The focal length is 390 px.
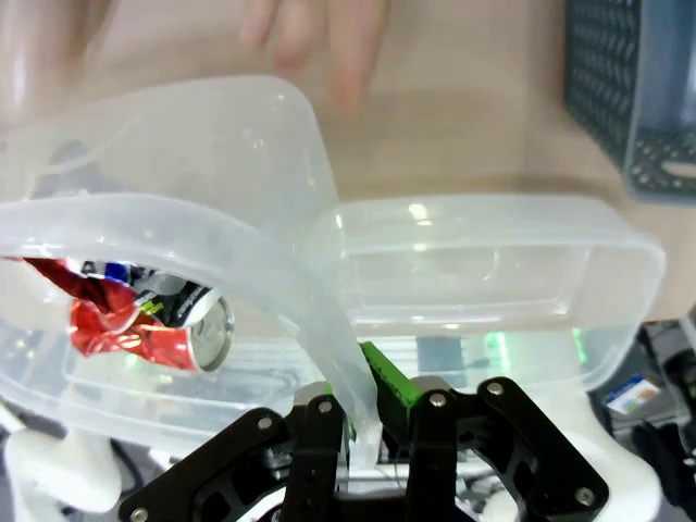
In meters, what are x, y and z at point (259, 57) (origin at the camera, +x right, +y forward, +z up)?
(-0.071, 0.281, 0.171)

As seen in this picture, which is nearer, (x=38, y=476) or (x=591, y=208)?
(x=591, y=208)

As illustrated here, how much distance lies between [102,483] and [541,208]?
73.3cm

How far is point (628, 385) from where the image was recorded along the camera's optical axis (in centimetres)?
127.6

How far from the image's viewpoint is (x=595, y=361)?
37.4 centimetres

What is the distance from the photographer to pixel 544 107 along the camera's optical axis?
0.937 ft

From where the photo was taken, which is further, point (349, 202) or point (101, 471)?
point (101, 471)

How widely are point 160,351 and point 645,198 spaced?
0.314m

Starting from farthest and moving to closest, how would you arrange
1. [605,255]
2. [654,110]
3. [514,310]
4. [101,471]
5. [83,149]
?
[101,471]
[514,310]
[605,255]
[83,149]
[654,110]

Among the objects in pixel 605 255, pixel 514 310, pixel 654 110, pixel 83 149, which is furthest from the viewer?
pixel 514 310

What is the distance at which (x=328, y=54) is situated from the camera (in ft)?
0.911

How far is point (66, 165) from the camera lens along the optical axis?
34.8 centimetres

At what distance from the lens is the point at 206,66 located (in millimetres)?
286

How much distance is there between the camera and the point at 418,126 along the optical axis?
1.020ft

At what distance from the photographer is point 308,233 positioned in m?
0.351

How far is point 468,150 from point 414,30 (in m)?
0.112

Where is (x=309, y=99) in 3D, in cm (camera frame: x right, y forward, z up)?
(-3.2, 30.2, 13.9)

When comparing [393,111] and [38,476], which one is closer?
[393,111]

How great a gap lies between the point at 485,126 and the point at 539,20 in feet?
0.345

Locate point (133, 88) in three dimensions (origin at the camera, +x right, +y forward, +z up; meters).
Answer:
(-0.196, 0.297, 0.165)

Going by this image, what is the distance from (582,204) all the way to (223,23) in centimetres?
35.3

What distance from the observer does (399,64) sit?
27.9 cm

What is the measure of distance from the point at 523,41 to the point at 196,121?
28.0 cm
